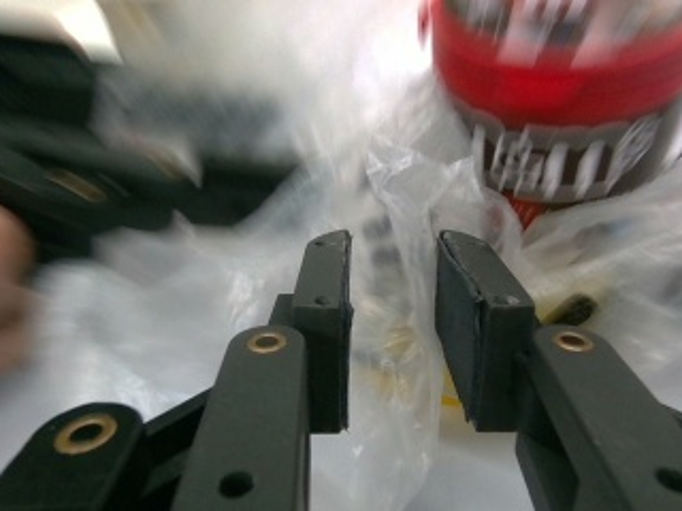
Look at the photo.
Estimate how far from the lens the red can at column 567, row 73 is. Answer in centimetres.
10.2
Which lies at the greater depth: point column 69, row 167 or point column 124, row 305?
point column 124, row 305
Is point column 448, row 56 at a shallower depth than point column 444, row 324? Write 1 for yes and 0 for no.
0
From where this photo was taken, how far away is point column 472, row 47, in centimetres?
11.0
Could you work out the distance between the red can at column 567, row 73 and point column 448, row 56, in centimetres?
3.0
